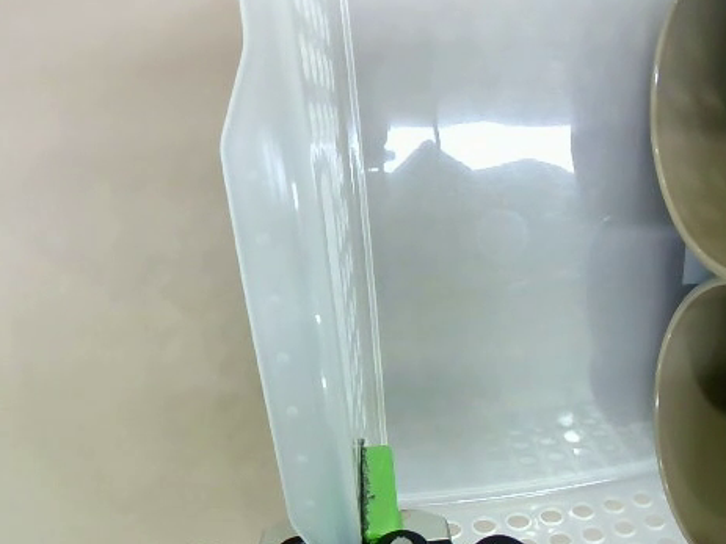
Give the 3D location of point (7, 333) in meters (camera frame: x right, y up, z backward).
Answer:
(-0.125, -0.020, -0.172)

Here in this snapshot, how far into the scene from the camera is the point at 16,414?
181 millimetres

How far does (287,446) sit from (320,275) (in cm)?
2.8

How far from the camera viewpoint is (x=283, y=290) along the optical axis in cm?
8.5

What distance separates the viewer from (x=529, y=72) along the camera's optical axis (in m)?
0.146

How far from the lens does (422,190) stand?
15.8cm

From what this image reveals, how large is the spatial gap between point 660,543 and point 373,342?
12.3 cm

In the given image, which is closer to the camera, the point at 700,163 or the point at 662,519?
the point at 700,163

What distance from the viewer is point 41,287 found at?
0.167 meters

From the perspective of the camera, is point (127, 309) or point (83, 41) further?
point (127, 309)

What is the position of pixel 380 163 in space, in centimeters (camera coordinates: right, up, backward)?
(0.5, 3.0, -15.6)

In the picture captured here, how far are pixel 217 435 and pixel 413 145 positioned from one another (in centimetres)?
11.3

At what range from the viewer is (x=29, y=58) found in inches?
5.70

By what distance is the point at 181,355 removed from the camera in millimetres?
174

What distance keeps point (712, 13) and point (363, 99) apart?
104 mm

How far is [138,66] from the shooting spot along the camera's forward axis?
5.80 inches

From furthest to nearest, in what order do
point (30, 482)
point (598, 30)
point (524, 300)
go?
point (30, 482), point (524, 300), point (598, 30)

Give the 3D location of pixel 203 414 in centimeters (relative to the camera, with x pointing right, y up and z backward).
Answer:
(-5.3, -4.7, -18.0)

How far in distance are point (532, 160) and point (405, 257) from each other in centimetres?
4.6

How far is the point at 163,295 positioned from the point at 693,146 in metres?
0.167

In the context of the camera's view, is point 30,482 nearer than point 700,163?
No

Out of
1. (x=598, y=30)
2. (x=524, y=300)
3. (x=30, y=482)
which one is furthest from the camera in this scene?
(x=30, y=482)

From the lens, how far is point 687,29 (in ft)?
0.436
